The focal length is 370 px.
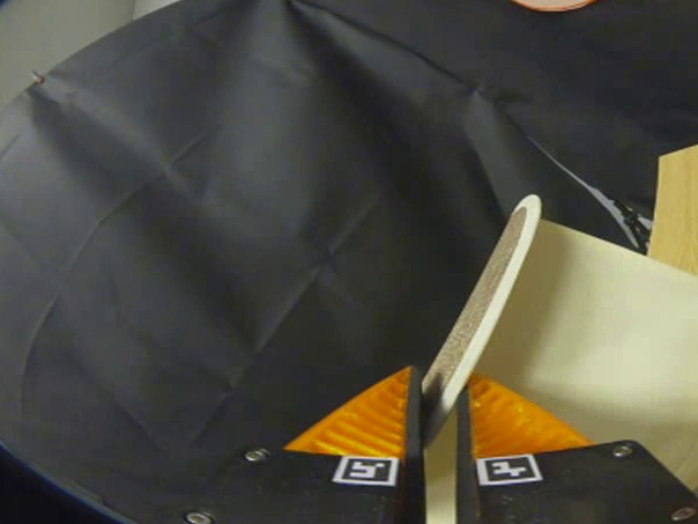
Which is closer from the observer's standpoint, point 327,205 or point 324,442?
point 324,442

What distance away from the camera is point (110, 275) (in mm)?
429

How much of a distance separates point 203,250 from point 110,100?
0.323 m

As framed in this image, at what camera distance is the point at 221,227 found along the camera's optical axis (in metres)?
0.488

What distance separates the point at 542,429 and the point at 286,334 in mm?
445

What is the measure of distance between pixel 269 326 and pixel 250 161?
237 mm

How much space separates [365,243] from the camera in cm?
54.2

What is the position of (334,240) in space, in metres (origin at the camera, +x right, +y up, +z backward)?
(-0.020, 0.031, -0.530)

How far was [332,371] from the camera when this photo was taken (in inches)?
20.22

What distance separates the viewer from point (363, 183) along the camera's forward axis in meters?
0.546

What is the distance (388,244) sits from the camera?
21.71 inches

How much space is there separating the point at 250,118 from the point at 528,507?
570 millimetres

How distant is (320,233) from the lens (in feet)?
1.725

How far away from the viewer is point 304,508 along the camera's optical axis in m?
0.061

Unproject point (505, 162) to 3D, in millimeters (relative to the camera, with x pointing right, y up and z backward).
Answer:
(280, 186, -612)

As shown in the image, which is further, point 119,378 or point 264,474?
point 119,378

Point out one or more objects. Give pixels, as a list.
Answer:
- lid [487,308]

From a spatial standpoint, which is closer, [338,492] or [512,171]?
[338,492]
